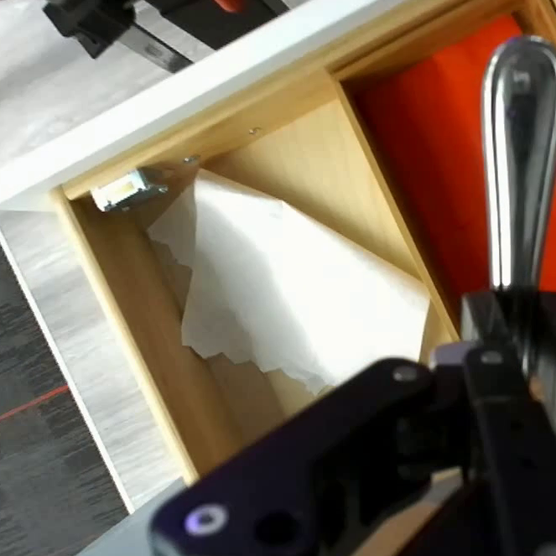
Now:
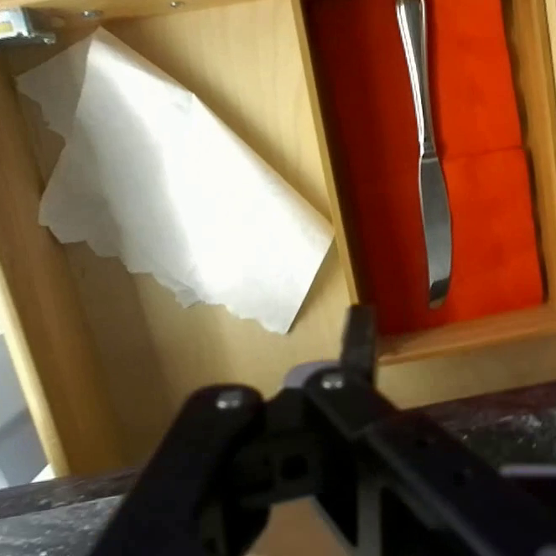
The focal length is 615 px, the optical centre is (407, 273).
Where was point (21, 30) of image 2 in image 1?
[140, 186]
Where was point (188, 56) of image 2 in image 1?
[273, 171]
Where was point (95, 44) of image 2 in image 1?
[199, 183]
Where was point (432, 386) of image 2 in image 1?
out of view
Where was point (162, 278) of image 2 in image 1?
[291, 371]
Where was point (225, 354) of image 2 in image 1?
hidden
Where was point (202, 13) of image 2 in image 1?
[277, 134]
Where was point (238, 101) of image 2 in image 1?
[321, 197]
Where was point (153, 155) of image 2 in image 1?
[262, 263]
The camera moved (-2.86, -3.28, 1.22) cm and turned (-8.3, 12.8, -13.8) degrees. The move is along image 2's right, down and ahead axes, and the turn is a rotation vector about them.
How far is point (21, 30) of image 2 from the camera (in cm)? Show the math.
Match in image 1: (140, 186)
Lens distortion: small
With the camera's turn undone = (140, 186) rotated by (8.3, -12.8, 13.8) degrees = (-12, -17)
Disparity in y = -17 − 30 = -47 px
Pixels from centre = -17 − 273 = -290 px
Depth = (focal length × move down − pixels from centre × move ahead) / disparity = (615 × (-3.28) − (-290) × 1.22) / (-47) = (-2017.2 − (-353.8)) / (-47) = -1663.4 / (-47) = 35.4 cm
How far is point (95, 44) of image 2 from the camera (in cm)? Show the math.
Match in image 1: (199, 183)
Lens distortion: small
With the camera's turn undone = (199, 183) rotated by (8.3, -12.8, 13.8) degrees = (64, 2)
Disparity in y = 2 − 44 = -42 px
Pixels from centre = 2 − 273 = -271 px
Depth = (focal length × move down − pixels from centre × move ahead) / disparity = (615 × (-3.28) − (-271) × 1.22) / (-42) = (-2017.2 − (-330.62)) / (-42) = -1686.58 / (-42) = 40.2 cm
